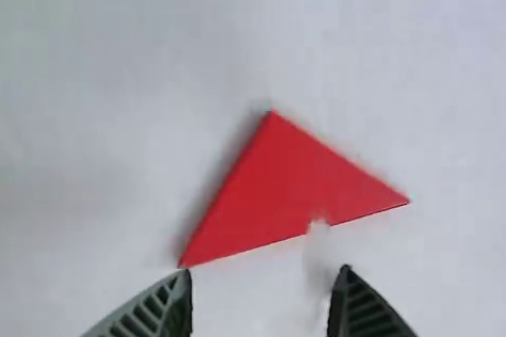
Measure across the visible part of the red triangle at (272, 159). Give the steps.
Actual span ≈ 4.7 cm
Opposite edges: (260, 117), (295, 237)
Span in the image = √((295 − 260)² + (237 − 117)²) = 125 px
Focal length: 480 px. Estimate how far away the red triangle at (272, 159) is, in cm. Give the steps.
Distance = focal length × actual span / span in the image = 480 × 4.7 / 125 = 18.0 cm
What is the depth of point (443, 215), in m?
0.19
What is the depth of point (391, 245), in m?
0.19
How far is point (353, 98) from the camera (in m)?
0.18
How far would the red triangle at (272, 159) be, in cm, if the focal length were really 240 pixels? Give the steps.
Distance = focal length × actual span / span in the image = 240 × 4.7 / 125 = 9.0 cm
